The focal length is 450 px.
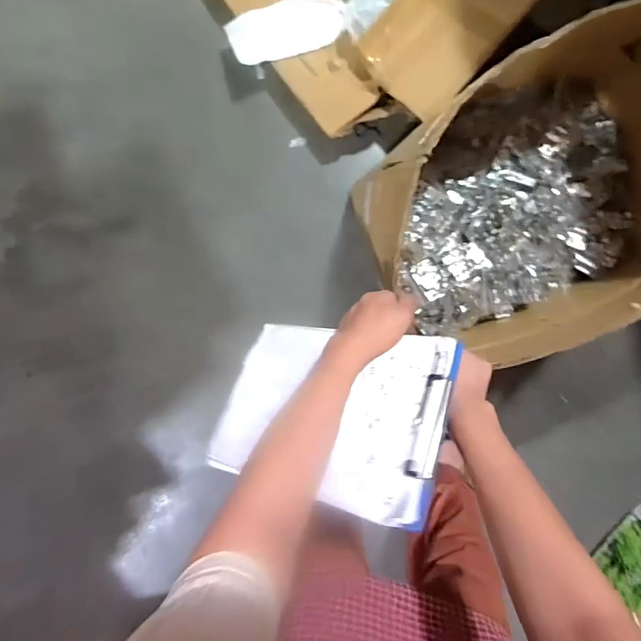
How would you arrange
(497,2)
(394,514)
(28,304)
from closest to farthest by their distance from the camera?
(394,514), (497,2), (28,304)

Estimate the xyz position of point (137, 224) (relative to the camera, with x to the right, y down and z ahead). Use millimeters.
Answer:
(-426, -223, 1047)

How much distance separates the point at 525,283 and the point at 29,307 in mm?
1112

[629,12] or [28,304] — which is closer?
[629,12]

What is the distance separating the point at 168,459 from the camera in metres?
1.093

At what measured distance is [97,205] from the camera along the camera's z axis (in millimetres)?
1025

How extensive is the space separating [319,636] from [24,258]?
39.15 inches

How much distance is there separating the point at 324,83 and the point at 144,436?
944 mm

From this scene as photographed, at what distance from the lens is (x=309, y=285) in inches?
41.70

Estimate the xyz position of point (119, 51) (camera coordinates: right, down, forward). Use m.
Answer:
(-0.412, -0.552, 0.924)

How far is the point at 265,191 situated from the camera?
1.033 metres

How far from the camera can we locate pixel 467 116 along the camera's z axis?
79.7cm

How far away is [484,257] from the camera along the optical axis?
842 millimetres

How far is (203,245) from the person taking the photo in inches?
41.80

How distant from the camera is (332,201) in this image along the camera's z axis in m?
1.020

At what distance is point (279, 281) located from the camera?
3.511 ft

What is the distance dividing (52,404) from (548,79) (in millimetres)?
1289

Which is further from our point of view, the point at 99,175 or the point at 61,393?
the point at 61,393

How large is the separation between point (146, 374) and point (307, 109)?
0.724 meters

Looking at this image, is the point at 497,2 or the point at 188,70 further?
the point at 188,70

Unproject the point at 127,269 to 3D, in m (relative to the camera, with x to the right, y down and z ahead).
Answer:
(-0.457, -0.121, 1.066)

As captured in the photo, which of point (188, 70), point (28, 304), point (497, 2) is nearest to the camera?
point (497, 2)

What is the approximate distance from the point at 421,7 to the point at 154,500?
1228 mm
